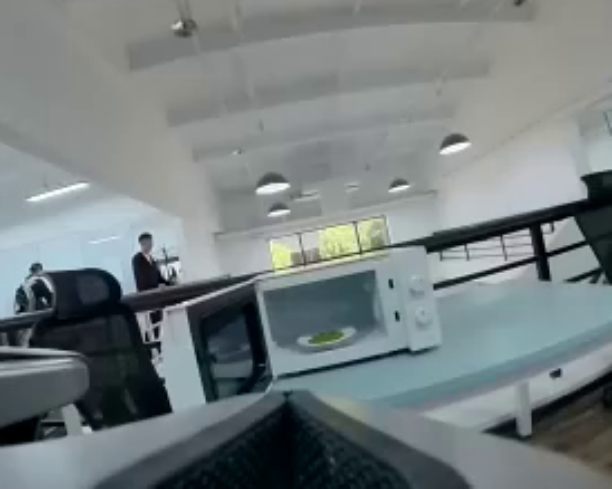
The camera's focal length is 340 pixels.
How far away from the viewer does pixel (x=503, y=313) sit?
around 95.4 centimeters
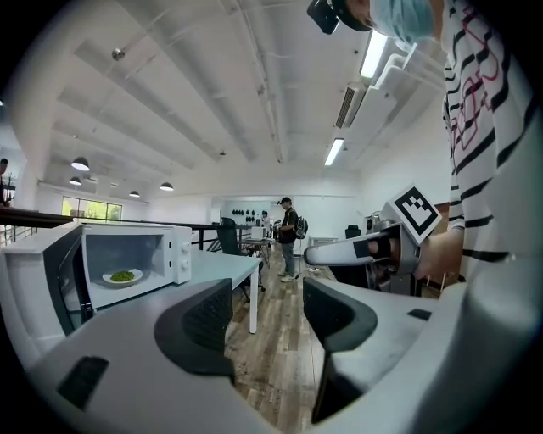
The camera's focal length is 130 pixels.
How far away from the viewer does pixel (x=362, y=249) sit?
around 12.3 centimeters
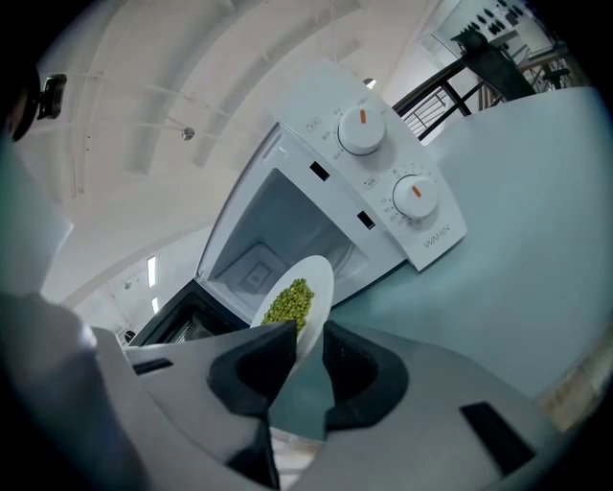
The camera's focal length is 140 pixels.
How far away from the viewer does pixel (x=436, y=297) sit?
around 12.5 centimeters
